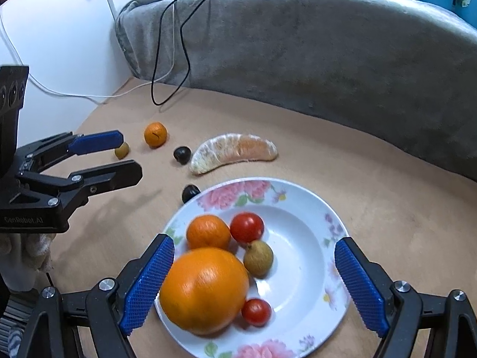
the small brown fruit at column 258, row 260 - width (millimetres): 26
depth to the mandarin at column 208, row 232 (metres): 0.191
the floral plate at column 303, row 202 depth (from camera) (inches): 8.3
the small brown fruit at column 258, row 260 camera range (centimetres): 18.2
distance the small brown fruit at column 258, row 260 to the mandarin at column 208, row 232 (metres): 0.049
